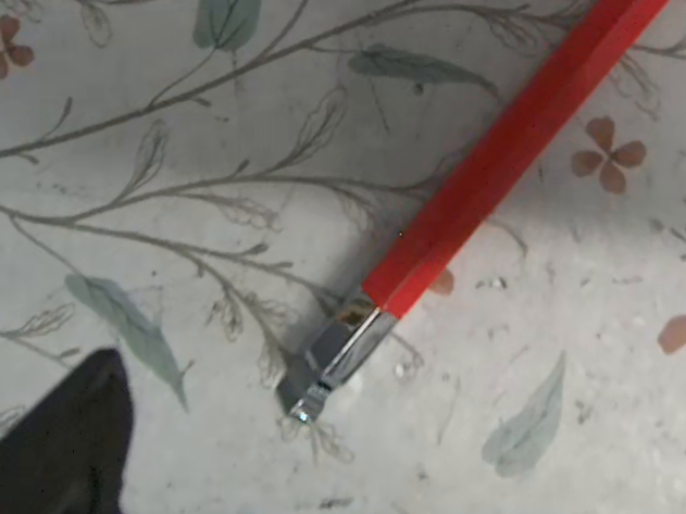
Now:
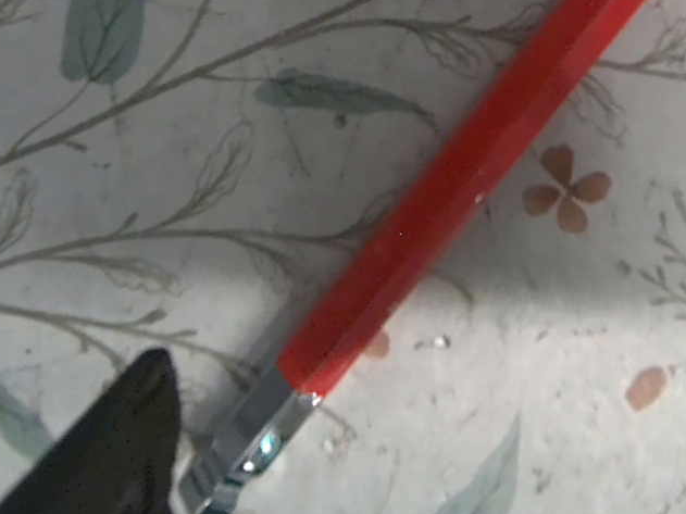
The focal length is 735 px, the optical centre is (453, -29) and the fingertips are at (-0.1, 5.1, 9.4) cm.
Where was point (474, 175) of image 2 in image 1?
[530, 137]
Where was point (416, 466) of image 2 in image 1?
[474, 393]
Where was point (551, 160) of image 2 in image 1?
[595, 129]
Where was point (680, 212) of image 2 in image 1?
out of view
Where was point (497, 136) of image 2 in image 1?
[550, 104]
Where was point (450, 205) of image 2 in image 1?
[509, 164]
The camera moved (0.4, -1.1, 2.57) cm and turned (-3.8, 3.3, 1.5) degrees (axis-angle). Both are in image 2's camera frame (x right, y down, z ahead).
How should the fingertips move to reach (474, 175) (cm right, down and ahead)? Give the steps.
Same point in image 1: (530, 137)
Lens distortion: small
Without the rotation = (530, 137) rotated by (3.8, -3.3, -1.5) degrees = (490, 84)
Disparity in y = 84 - 175 = -91 px
Pixels from centre = 84 - (-29) = 113 px
Depth = (focal length · move down - pixels from centre · move ahead) / disparity = (735 · (-1.1) - 113 · 2.57) / (-91) = (-808.5 - 290.41) / (-91) = -1098.91 / (-91) = 12.1 cm
Right of the camera ≈ 0.3 cm
Down from the camera ≈ 3.1 cm
From the fingertips = (right, down, depth) - fingertips = (0.3, 3.1, 12.1) - (-0.1, 5.1, 9.4) = (0.4, -2.0, 2.7) cm
If I closed now, would that point be between the fingertips? no
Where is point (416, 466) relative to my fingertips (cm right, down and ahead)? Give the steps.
Same point in image 1: (474, 393)
Lens distortion: small
Without the rotation = (474, 393) rotated by (3.8, -3.3, -1.5) degrees = (442, 330)
Disparity in y = 330 - 466 = -136 px
Pixels from centre = 330 - (-29) = 359 px
Depth = (focal length · move down - pixels from centre · move ahead) / disparity = (735 · (-1.1) - 359 · 2.57) / (-136) = (-808.5 - 922.63) / (-136) = -1731.13 / (-136) = 12.7 cm
Right of the camera ≈ -0.6 cm
Down from the camera ≈ 8.0 cm
From the fingertips = (right, down, depth) - fingertips = (-0.6, 8.0, 12.7) - (-0.1, 5.1, 9.4) = (-0.5, 2.9, 3.3) cm
If I closed now, would that point be between the fingertips? no
